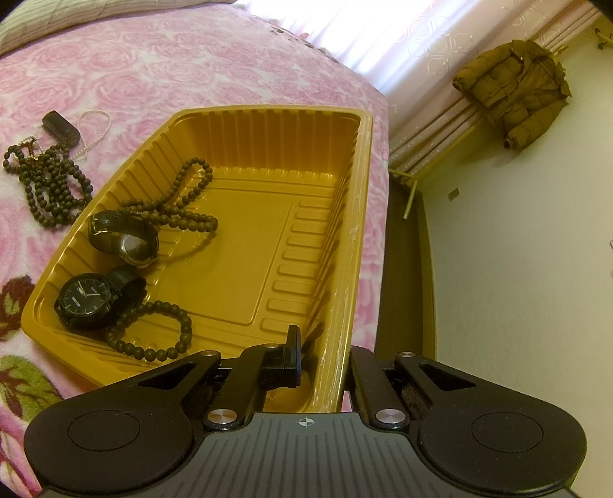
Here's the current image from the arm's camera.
Distance of the yellow tray @ 267,114 relative to the brown jacket @ 517,88? 171.0 centimeters
Distance between the point at 529,177 and the point at 201,156 please 157.1 centimeters
Determine whether the brown jacket @ 517,88 is located at a distance greater than 80 centimeters from the camera. yes
Need the farther of the yellow tray @ 267,114 and the point at 461,69 from the camera. the point at 461,69
Which one is more in the foreground, the point at 118,317 or the point at 204,43? the point at 118,317
Depth of the point at 418,182 from the viewer? 191.4 centimeters
Depth comparison between the point at 432,208 and the point at 201,156: which is farther? the point at 432,208
Let me know the depth of the point at 529,177. 111.3 centimeters
